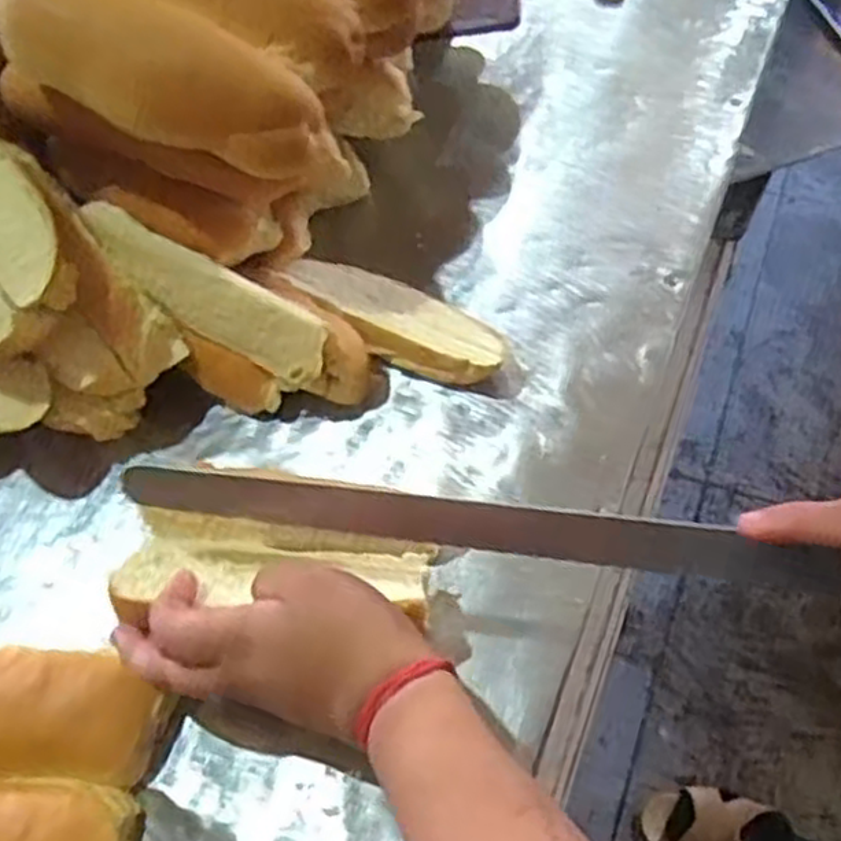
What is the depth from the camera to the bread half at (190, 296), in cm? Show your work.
Edges: (84, 221), (324, 360)
Physical size parallel to the image plane ≈ 14.7 cm
Apparent size = √((324 - 84)² + (360 - 221)²) = 277 px
Focal length ≈ 910 px
Distance from the camera = focal length × physical size / apparent size = 910 × 14.7 / 277 = 48.3 cm
